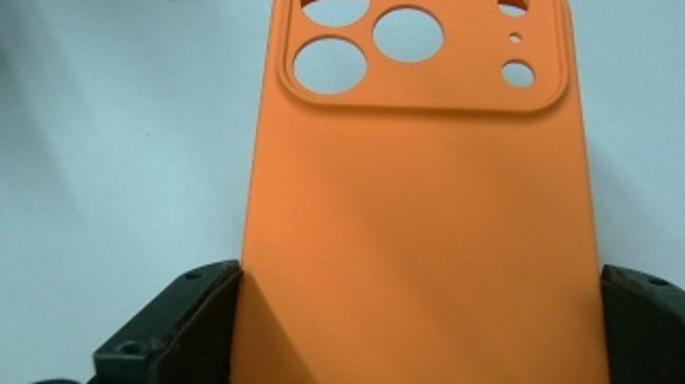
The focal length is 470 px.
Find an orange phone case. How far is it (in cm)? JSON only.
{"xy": [423, 380], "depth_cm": 7.9}
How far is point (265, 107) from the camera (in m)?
0.094
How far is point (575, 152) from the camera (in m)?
0.091
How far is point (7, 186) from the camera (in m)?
0.190
